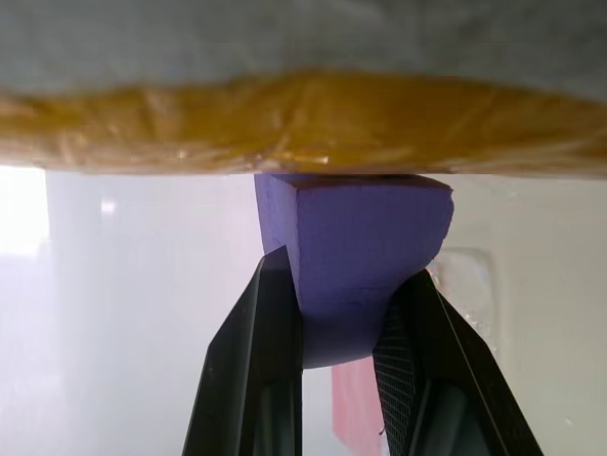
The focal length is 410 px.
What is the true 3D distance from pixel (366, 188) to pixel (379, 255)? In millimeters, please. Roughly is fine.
approx. 13 millimetres
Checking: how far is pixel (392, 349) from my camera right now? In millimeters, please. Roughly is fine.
approx. 74 millimetres
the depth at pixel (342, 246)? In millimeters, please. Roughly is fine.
approx. 65 millimetres
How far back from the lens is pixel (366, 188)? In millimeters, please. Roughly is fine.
approx. 60 millimetres
